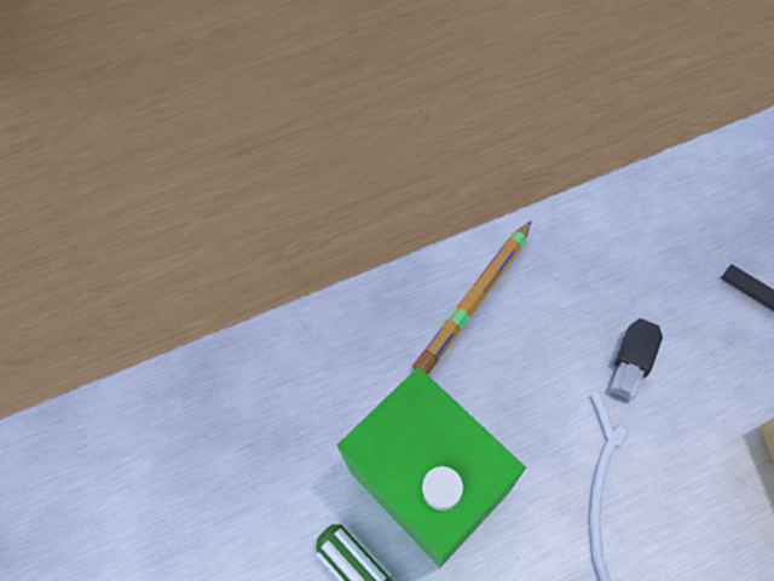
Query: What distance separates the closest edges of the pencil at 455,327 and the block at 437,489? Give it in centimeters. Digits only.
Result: 1.4
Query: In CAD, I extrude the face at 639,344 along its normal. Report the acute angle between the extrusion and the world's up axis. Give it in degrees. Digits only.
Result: 0
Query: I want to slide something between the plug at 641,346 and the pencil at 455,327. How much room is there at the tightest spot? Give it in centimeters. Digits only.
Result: 7.1
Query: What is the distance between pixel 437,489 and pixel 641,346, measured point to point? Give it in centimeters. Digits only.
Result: 14.5
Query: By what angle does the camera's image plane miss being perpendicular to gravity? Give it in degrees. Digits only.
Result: 26
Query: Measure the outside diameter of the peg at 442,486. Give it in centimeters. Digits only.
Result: 1.5
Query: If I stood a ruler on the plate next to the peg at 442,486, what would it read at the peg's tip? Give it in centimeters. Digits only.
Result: 0.8
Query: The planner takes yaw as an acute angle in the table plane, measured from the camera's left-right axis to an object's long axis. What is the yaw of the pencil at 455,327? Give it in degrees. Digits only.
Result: 54
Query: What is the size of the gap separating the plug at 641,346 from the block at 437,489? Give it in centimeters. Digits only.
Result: 7.3
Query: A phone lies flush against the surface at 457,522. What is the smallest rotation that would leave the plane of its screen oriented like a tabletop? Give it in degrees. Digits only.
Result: 0
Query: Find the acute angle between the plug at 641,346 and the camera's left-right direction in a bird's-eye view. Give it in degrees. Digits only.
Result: 63
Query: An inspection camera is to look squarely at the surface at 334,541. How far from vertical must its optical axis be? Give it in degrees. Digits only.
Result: 7
